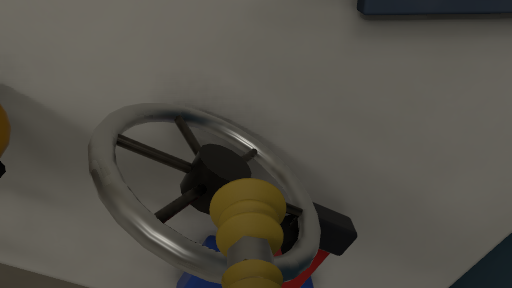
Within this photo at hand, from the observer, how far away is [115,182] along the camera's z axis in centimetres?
25.6

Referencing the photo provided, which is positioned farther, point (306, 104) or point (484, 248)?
point (484, 248)

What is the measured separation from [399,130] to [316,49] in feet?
0.517

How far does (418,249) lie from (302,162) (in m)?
0.261

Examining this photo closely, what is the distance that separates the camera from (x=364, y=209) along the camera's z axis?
54.4cm

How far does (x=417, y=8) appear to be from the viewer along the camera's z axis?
0.377m

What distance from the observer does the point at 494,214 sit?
1.862 feet

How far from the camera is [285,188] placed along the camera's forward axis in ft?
1.308

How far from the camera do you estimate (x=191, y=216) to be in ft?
1.731

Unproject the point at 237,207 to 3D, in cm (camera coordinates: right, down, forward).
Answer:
(-0.5, 1.9, 11.2)

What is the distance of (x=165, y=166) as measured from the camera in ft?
1.584

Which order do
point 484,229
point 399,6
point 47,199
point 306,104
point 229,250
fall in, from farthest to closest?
point 484,229
point 47,199
point 306,104
point 399,6
point 229,250

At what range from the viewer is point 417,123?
477 millimetres

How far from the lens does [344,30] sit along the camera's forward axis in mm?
411

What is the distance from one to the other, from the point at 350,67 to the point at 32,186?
0.423m

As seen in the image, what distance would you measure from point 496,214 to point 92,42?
1.968 feet

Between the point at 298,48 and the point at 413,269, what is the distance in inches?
16.76

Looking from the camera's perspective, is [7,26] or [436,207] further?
[436,207]

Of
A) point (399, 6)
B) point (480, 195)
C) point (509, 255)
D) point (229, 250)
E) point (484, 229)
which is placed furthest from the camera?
point (509, 255)

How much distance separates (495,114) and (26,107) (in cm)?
56.7

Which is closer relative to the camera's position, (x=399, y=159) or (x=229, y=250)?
(x=229, y=250)

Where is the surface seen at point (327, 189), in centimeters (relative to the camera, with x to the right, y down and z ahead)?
(9.9, 6.3, 52.1)

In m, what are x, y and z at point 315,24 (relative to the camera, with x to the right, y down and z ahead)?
(0.064, -0.128, 0.405)
